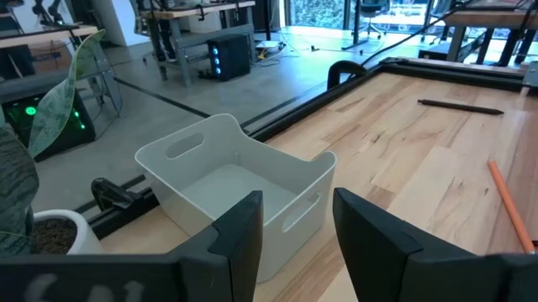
Operator: Should someone behind the camera, looking the same way, grab the orange pencil at 525,240 with their right or left hand if they want to reach across their body?
Robot: left
Operator: Which gripper side, left or right, should face away from the orange pencil at 525,240 for a sideways push, as the camera sees it?
Robot: left
Operator: Which side should I shove the white pot at 87,244 from, right or left, so it slides out of the frame across the closer side edge?
Robot: right
Operator: Drag the white pot at 87,244 horizontally toward the nearest side edge of the frame. Which of its sides is at the front, left or right?
Robot: left
